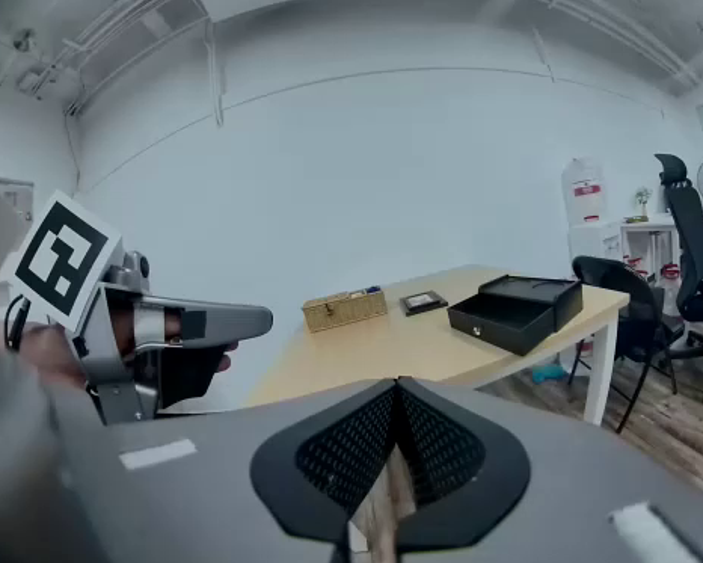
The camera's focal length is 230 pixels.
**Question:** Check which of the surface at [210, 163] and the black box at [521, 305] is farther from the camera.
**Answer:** The surface at [210, 163].

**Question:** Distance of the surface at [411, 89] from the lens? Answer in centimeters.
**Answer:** About 113.7 centimeters.

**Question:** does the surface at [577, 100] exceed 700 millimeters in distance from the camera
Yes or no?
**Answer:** Yes.

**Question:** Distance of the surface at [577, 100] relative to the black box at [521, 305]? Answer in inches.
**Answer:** About 87.7 inches.

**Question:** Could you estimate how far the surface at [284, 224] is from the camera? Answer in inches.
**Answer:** About 51.6 inches.

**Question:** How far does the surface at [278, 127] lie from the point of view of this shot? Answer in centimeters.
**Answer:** About 123.7 centimeters.

